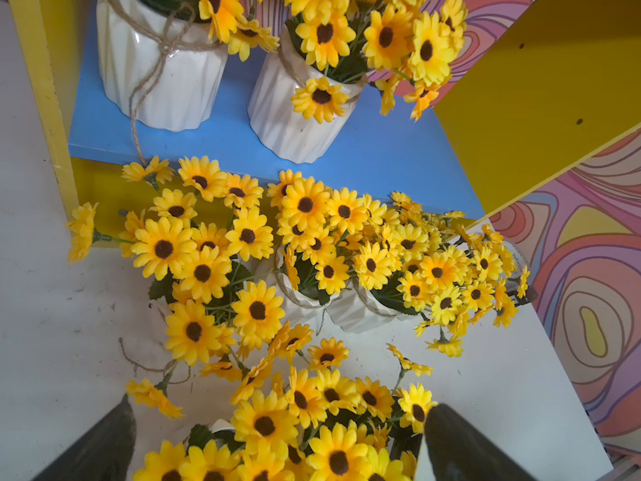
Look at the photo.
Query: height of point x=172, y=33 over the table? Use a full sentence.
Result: Relative to the table, the height of point x=172, y=33 is 214 millimeters.
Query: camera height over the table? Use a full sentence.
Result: The lens's height over the table is 330 millimeters.
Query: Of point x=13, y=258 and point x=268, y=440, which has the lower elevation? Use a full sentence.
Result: Of point x=13, y=258 and point x=268, y=440, point x=13, y=258 is lower.
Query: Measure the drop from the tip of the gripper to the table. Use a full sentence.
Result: The fingertips are 232 millimeters off the table.
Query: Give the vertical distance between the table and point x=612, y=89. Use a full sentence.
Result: Measured up from the table, point x=612, y=89 is at 295 millimeters.
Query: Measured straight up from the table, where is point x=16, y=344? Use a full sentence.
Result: Measured up from the table, point x=16, y=344 is at 0 millimeters.
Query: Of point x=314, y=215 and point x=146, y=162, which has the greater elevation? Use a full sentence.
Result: Of point x=314, y=215 and point x=146, y=162, point x=314, y=215 is higher.
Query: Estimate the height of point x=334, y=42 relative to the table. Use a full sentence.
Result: Measured up from the table, point x=334, y=42 is at 247 millimeters.
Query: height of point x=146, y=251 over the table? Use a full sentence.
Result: Measured up from the table, point x=146, y=251 is at 154 millimeters.
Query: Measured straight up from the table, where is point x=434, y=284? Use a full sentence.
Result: Point x=434, y=284 is 139 millimeters above the table.
